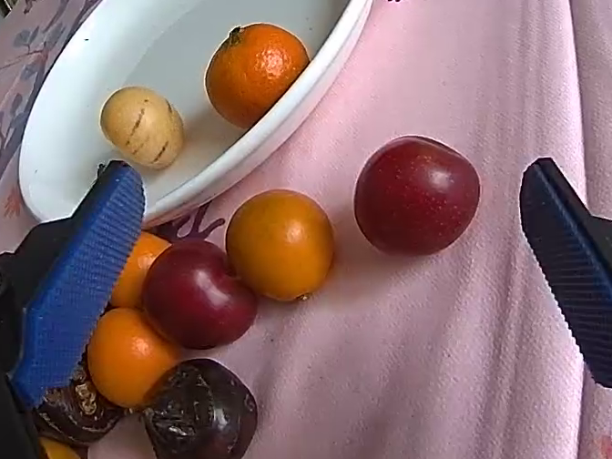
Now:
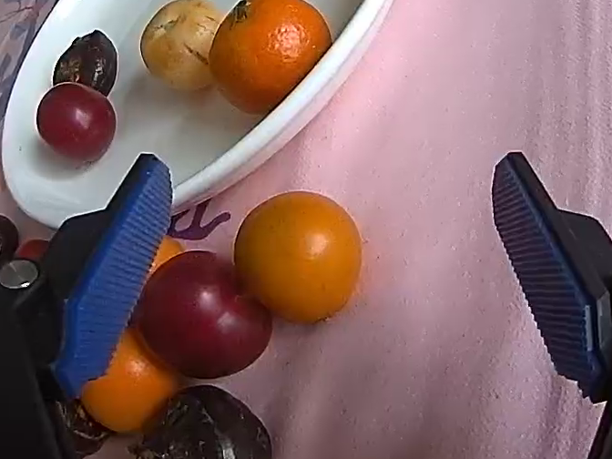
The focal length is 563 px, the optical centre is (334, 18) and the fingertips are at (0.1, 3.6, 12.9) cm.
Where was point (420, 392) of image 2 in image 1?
[386, 355]
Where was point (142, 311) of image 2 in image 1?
[146, 295]
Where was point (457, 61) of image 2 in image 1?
[417, 81]
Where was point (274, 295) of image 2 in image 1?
[258, 277]
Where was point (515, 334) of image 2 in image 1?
[463, 303]
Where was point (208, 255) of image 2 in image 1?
[204, 243]
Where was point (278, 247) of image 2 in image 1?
[260, 234]
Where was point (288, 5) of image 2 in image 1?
[272, 33]
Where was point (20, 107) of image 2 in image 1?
[34, 139]
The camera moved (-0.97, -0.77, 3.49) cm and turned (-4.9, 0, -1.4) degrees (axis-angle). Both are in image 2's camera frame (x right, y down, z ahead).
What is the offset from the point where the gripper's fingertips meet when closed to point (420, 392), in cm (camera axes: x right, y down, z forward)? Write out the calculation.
Match in image 1: (386, 355)
Lens distortion: too large to triangulate
Depth ~ 12.4 cm
Right of the camera ~ 2.3 cm
Down from the camera ~ 9.9 cm
Offset = (right, down, depth) - fingertips = (2.3, 9.9, 12.4) - (0.1, 3.6, 12.9) = (2.2, 6.3, -0.5) cm
Is that point where the fingertips would close? no
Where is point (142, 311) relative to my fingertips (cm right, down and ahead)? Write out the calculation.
Match in image 1: (146, 295)
Lens distortion: noticeable, but triangulation still works here
Without the rotation = (146, 295) rotated by (4.9, 0, 1.4) degrees = (147, 233)
Parallax in y = 233 - 311 = -78 px
Pixels from centre = 233 - 18 = 215 px
Depth = (focal length * move down - pixels from centre * move ahead) / parallax = (563 * (-0.77) - 215 * 3.49) / (-78) = (-433.51 - 750.35) / (-78) = -1183.86 / (-78) = 15.2 cm
Right of the camera ~ -6.0 cm
Down from the camera ~ 9.3 cm
Offset = (right, down, depth) - fingertips = (-6.0, 9.3, 15.2) - (0.1, 3.6, 12.9) = (-6.1, 5.7, 2.3) cm
Is that point where the fingertips would close? no
